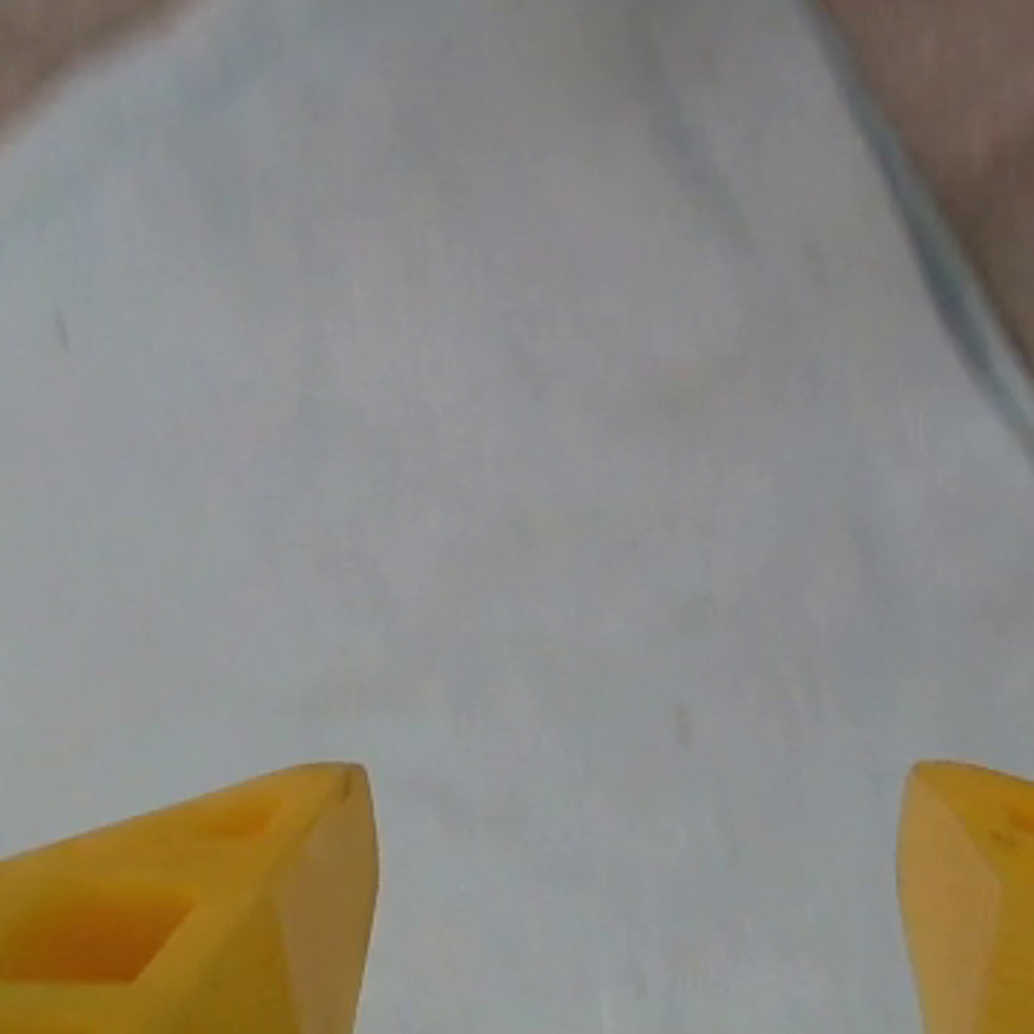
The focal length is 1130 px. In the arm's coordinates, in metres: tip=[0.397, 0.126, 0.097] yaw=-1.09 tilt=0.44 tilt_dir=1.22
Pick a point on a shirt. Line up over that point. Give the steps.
Shirt: pixel (449, 432)
Spot straight below the gripper: (792, 561)
Gap right in the image ≈ -0.054 m
Gap up in the image ≈ 0.017 m
Image right, in the arm's axes = (cos(yaw), sin(yaw)) = (cos(-1.09), sin(-1.09)) = (0.462, -0.887)
Image up, in the arm's axes = (-sin(yaw), cos(yaw)) = (0.887, 0.462)
Move = gap right × image right + gap up × image up = -0.054 × (0.462, -0.887) + 0.017 × (0.887, 0.462) = (-0.010, 0.056) m
Goal = tip + move = (0.397, 0.126) + (-0.010, 0.056) = (0.387, 0.182) m
Distance to move = √((-0.010)² + 0.056²) = 0.057 m
Lined up to begin with (within 0.02 m)? 0.057 ≥ 0.02, so no
